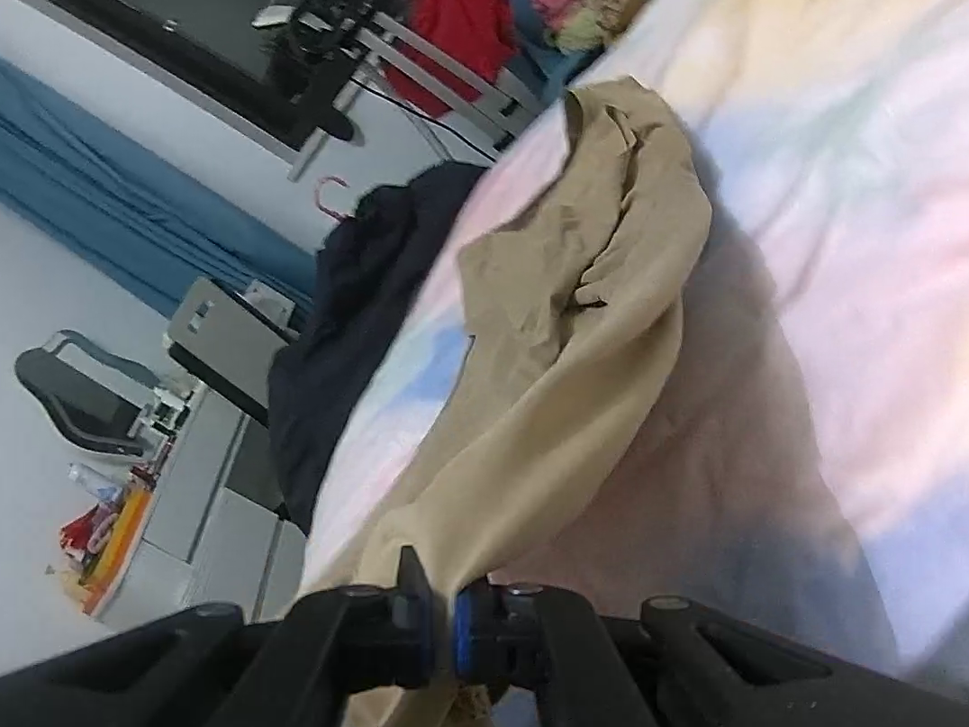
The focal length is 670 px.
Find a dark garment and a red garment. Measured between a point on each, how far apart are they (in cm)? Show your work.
Dark garment: pixel (373, 266), depth ≈ 89.9 cm
Red garment: pixel (457, 10), depth ≈ 133.1 cm
Gap across the image ≈ 71.0 cm
Depth gap = 133.1 - 89.9 = 43.2 cm
Total distance = sqrt(gap across the image^2 + depth gap^2) = sqrt(71.0^2 + 43.2^2) = 83.1 cm
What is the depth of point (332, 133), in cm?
194.5
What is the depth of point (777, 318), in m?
0.367
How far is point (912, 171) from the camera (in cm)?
31.0
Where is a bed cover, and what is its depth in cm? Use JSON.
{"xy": [898, 67], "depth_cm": 34.8}
